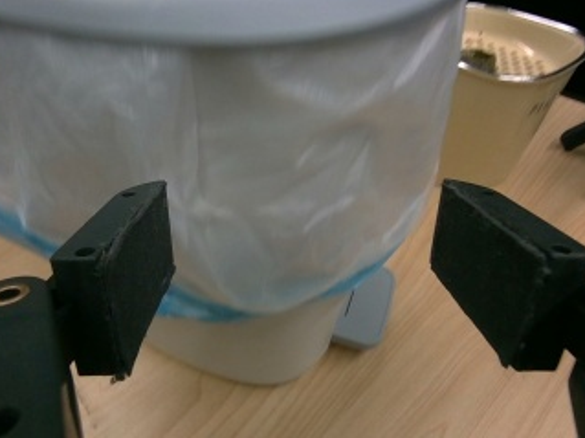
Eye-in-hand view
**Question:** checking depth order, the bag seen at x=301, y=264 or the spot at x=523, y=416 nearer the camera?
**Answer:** bag seen at x=301, y=264

